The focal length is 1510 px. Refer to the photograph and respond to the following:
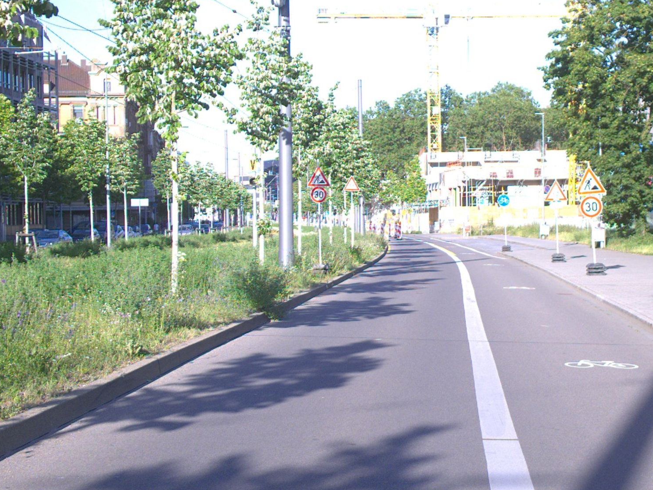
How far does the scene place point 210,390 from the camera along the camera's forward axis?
44.5ft

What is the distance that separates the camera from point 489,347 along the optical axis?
1849 centimetres

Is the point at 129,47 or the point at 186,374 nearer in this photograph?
the point at 186,374

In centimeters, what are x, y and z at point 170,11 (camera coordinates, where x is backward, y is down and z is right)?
(-2249, -345, -232)

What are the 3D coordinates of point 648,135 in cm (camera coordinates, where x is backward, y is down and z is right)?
(-7118, -515, 1528)

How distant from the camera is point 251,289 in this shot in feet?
72.9

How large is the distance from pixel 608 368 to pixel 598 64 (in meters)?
55.4

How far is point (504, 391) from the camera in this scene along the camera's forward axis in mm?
13647

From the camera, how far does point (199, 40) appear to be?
2213 cm

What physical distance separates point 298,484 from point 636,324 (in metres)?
14.7

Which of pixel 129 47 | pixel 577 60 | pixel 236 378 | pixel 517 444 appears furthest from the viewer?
pixel 577 60

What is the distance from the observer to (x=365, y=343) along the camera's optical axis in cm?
1861

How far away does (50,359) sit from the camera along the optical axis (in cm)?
1311

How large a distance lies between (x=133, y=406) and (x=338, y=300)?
15.7 m

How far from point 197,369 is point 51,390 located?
11.2 feet

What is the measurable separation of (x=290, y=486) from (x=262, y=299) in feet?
44.0

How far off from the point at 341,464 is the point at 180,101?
14.2 meters

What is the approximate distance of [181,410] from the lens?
39.8 feet

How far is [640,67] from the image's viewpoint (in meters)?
65.7

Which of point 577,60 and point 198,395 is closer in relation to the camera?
point 198,395

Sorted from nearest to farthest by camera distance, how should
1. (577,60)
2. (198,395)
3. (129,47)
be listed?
(198,395) → (129,47) → (577,60)

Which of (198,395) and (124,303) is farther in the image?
(124,303)

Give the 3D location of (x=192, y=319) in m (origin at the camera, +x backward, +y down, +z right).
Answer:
(-18.35, 0.90, -1.62)
